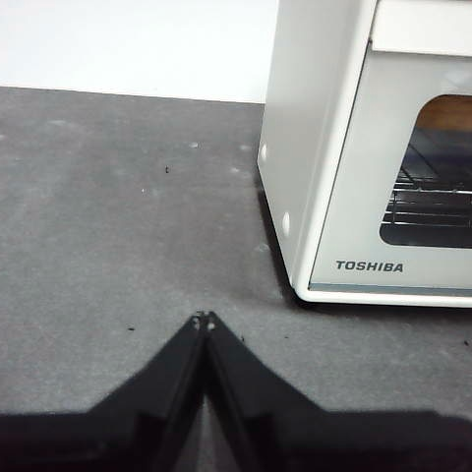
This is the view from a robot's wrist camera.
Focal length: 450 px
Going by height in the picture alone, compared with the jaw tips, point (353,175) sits higher.
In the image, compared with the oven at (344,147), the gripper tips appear lower.
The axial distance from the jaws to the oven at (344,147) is 4.8 in.
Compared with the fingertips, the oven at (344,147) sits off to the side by 2.8 in to the right.
